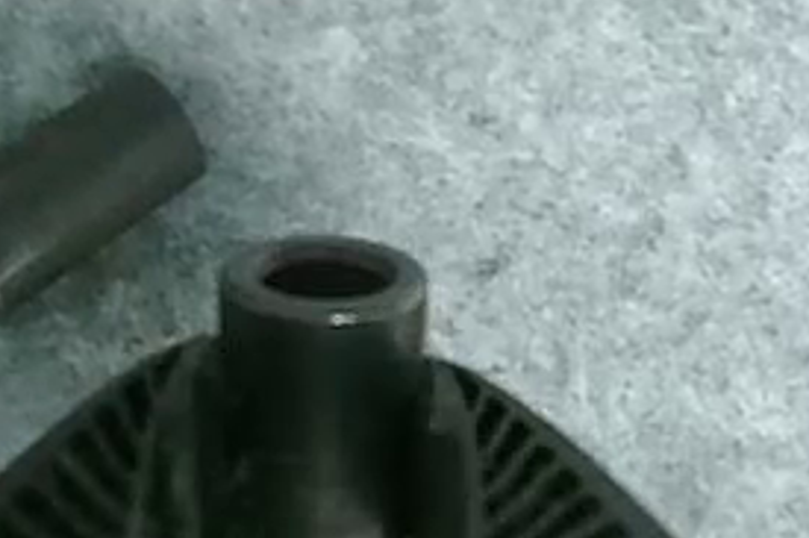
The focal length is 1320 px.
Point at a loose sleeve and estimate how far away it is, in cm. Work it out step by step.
Location: (60, 186)
Edge pixels: (22, 132), (101, 246)
Apparent size = √((101 − 22)² + (246 − 132)²) = 139 px
Real size ≈ 1.7 cm
Depth = focal length × real size / apparent size = 1320 × 1.7 / 139 = 16.1 cm
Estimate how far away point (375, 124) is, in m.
0.197
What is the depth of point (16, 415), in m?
0.165
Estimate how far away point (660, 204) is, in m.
0.210
